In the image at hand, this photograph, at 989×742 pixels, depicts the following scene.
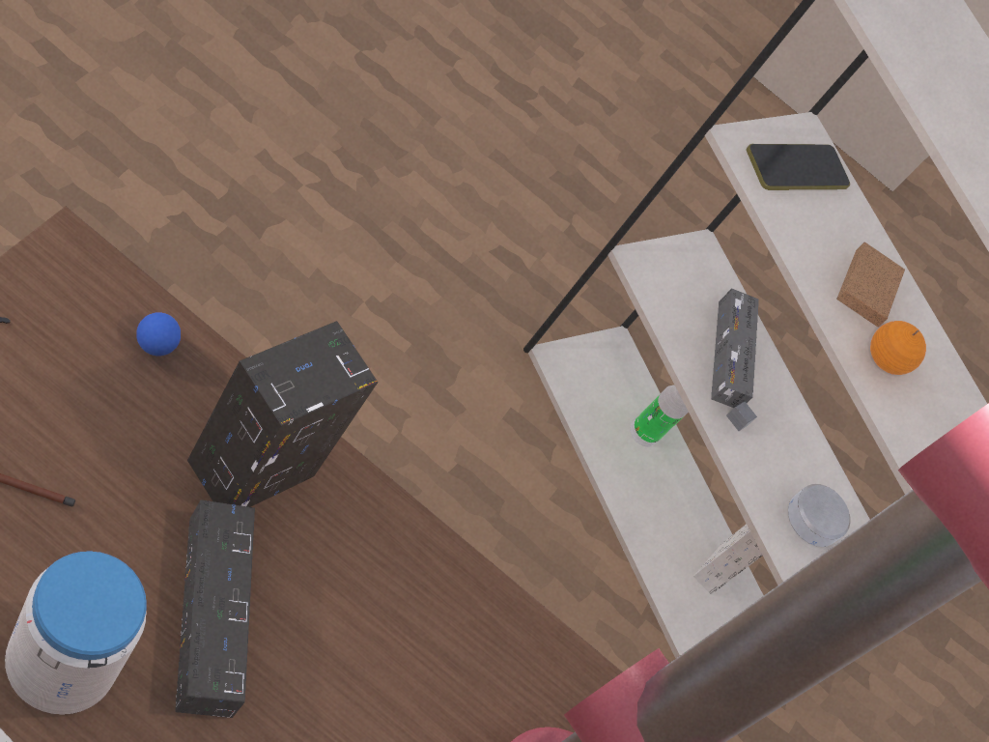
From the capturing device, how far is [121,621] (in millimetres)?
1152

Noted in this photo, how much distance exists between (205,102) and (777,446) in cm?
108.0

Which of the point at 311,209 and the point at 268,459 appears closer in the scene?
the point at 268,459

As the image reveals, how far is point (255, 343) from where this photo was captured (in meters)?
2.35

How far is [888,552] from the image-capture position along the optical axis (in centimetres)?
97.4

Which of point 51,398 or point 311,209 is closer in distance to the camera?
point 51,398

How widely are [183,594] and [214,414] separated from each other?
0.16 m

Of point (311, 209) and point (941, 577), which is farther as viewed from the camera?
point (311, 209)

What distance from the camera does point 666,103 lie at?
2.98m

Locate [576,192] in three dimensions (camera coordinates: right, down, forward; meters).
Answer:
(0.146, -0.318, 2.770)

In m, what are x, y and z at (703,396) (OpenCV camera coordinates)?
(0.301, 0.037, 2.232)

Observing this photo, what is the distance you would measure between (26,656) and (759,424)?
51.72 inches

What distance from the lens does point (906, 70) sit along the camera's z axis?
181.6 centimetres

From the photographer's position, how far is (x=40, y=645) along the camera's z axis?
1139 millimetres

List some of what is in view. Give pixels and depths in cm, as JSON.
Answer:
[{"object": "jar", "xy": [75, 632], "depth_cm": 113.5}, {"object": "box", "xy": [281, 416], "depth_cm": 123.8}]

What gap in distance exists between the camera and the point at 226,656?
1.27 m

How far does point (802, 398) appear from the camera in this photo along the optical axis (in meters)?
2.31

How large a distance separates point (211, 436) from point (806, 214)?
3.348ft
